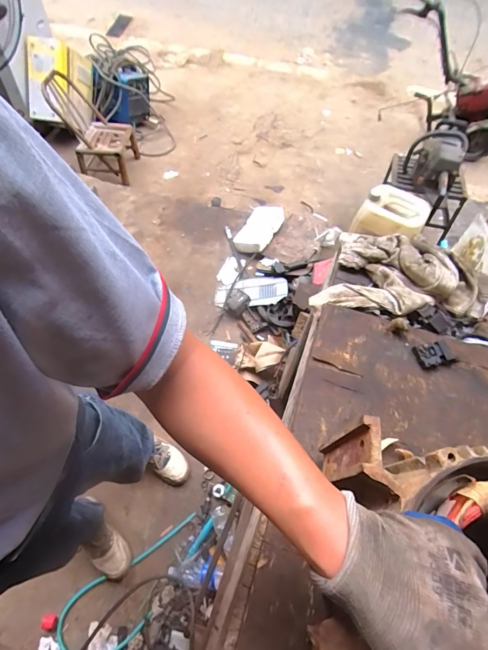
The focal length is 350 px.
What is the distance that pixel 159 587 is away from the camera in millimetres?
1135

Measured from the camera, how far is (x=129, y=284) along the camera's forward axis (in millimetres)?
249

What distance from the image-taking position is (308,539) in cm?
25.8

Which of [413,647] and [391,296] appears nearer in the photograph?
[413,647]

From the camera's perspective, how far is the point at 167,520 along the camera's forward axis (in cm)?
122.5

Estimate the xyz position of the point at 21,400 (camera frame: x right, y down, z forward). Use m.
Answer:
(-0.156, 0.053, 0.243)

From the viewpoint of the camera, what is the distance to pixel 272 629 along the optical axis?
17.02 inches

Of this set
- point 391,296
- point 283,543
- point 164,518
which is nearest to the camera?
point 283,543

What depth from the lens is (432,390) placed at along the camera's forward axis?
604mm

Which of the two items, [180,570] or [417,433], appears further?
[180,570]

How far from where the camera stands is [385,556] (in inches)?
9.77

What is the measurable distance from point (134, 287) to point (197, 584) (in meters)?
1.204

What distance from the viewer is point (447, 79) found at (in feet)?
6.532

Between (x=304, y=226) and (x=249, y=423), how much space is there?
1.760 metres

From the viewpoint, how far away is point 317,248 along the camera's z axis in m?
1.804

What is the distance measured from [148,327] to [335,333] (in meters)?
0.450

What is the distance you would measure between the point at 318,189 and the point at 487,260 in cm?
132.0

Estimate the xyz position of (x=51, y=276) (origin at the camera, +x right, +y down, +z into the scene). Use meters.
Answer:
(-0.114, -0.029, 0.207)

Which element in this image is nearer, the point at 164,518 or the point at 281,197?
the point at 164,518

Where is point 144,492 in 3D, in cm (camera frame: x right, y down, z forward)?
(-36.1, 61.0, 126.6)

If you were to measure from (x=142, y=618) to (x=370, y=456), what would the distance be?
3.859ft

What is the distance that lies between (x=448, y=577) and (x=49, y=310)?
0.318 m

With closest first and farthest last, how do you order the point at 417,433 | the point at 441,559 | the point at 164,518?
the point at 441,559, the point at 417,433, the point at 164,518
